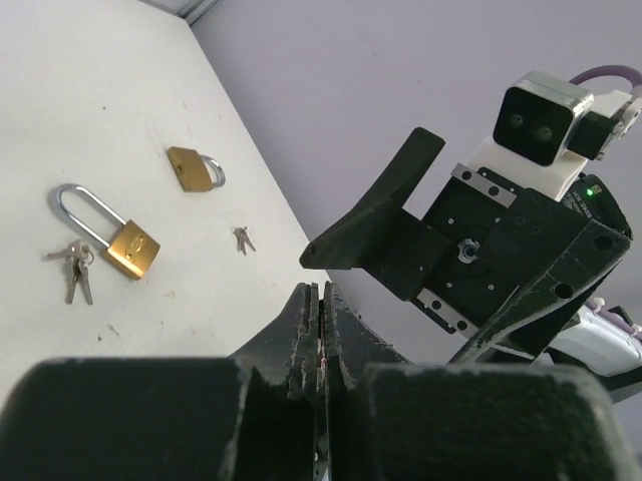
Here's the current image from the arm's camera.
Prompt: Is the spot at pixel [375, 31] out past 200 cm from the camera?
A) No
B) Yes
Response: A)

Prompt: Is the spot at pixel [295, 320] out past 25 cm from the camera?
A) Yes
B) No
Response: B)

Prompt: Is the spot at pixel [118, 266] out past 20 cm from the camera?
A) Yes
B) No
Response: A)

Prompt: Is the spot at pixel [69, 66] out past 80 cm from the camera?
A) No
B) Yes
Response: A)

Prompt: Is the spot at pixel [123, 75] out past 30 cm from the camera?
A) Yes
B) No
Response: A)

